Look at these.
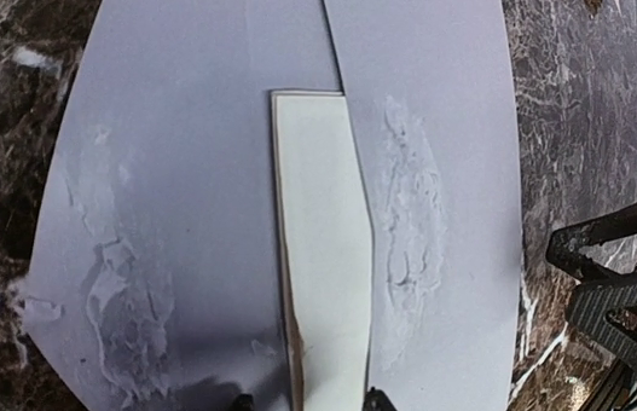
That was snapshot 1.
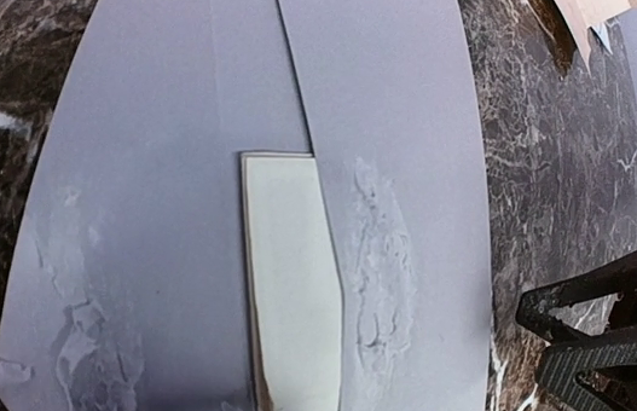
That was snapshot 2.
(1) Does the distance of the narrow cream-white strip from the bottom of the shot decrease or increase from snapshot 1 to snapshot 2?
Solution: Decrease
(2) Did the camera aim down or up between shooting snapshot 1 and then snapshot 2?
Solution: Up
